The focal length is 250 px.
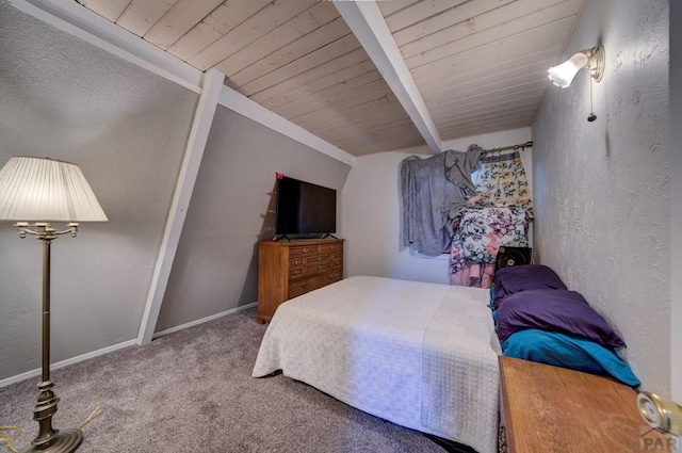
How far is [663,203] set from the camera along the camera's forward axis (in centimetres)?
68

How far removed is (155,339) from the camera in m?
2.28

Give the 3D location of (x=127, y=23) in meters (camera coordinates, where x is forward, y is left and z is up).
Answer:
(1.38, 1.19, 1.13)

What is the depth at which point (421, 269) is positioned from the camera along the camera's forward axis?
11.0 ft

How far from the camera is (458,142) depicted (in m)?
3.14

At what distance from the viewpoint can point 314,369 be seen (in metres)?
1.54

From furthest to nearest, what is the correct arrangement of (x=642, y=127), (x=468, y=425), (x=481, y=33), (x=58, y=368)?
(x=58, y=368), (x=481, y=33), (x=468, y=425), (x=642, y=127)

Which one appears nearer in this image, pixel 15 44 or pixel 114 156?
pixel 15 44

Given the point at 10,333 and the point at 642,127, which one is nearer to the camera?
the point at 642,127

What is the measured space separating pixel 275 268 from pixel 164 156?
1.44m

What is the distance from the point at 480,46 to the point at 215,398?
272cm

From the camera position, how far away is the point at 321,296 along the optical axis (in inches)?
75.8

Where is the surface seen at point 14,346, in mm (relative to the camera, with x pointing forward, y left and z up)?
(1595, 2113, -779)

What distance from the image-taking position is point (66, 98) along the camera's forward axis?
136 cm

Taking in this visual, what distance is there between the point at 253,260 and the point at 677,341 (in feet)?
10.1

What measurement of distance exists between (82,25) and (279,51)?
1.00m

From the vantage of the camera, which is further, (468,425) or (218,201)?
(218,201)

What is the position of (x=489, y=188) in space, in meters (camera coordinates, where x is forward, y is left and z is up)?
(2.92, -1.76, 0.45)

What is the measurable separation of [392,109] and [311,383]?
92.6 inches

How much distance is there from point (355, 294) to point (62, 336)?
2.17 m

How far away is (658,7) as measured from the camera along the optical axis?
687 millimetres

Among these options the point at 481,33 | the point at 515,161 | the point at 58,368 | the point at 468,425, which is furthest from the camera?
the point at 515,161

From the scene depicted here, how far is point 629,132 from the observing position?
33.4 inches
